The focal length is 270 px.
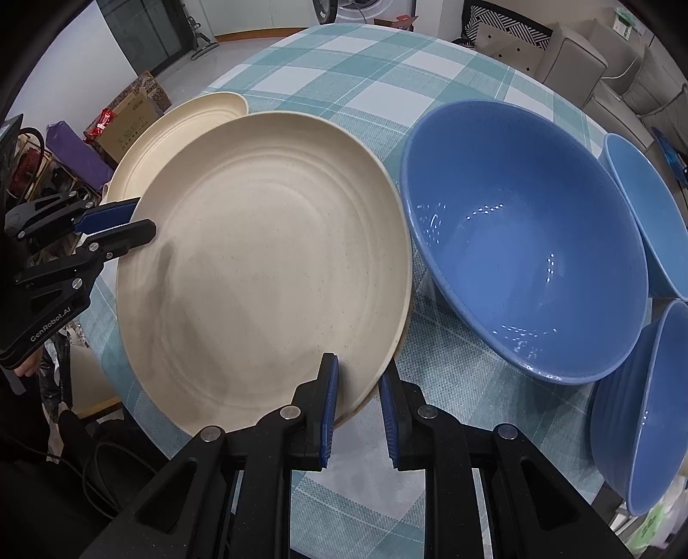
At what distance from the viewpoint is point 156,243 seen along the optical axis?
0.153 metres

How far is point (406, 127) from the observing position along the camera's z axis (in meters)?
0.217

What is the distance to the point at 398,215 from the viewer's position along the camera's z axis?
12.6 centimetres

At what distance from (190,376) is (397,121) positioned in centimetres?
28.4

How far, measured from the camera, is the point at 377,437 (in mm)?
157

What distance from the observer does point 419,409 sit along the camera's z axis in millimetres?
80

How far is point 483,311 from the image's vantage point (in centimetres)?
15.9

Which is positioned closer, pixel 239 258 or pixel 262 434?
pixel 262 434

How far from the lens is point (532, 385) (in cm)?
15.7

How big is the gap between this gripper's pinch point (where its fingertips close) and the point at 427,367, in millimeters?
60

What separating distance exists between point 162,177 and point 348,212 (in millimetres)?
147

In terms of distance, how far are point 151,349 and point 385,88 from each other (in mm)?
346

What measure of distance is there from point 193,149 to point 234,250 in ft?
0.297

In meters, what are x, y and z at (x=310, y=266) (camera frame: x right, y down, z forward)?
(-0.026, -0.018, 0.149)

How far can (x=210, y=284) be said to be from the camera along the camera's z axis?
0.152 metres

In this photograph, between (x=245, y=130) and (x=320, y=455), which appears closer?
(x=320, y=455)

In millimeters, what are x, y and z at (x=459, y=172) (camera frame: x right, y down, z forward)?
(70, -85, 154)

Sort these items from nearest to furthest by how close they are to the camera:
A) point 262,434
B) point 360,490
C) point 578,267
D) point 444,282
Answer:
1. point 262,434
2. point 444,282
3. point 578,267
4. point 360,490

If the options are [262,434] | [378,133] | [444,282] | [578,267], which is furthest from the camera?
[378,133]

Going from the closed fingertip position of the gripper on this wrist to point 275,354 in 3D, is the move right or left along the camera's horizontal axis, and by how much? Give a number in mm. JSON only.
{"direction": "left", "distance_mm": 46}

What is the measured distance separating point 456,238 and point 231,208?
15.6cm

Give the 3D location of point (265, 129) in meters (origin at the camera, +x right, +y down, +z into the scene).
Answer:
(-0.062, -0.116, 0.147)

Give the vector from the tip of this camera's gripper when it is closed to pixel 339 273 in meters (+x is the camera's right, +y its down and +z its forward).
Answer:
(-0.010, -0.050, 0.018)

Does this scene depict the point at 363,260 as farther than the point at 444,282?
Yes

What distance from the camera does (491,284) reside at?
0.535 feet

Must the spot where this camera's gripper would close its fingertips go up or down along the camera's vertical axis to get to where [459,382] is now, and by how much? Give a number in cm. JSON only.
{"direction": "down", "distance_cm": 2.0}

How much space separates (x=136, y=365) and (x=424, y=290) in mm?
210
